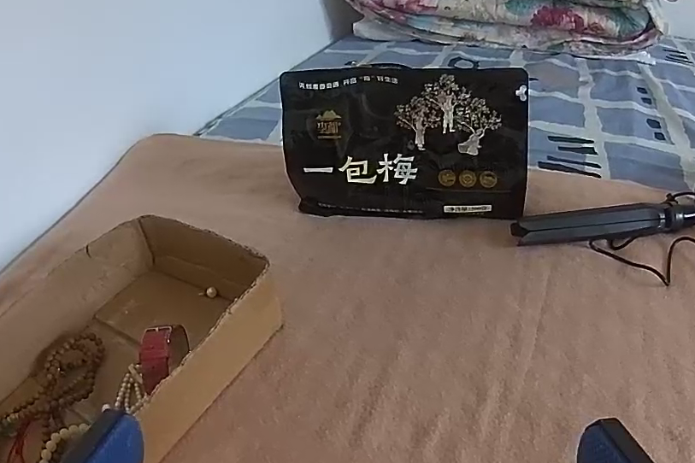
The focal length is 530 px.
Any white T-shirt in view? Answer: no
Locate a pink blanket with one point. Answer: (x=438, y=394)
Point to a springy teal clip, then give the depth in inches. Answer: no springy teal clip in this image
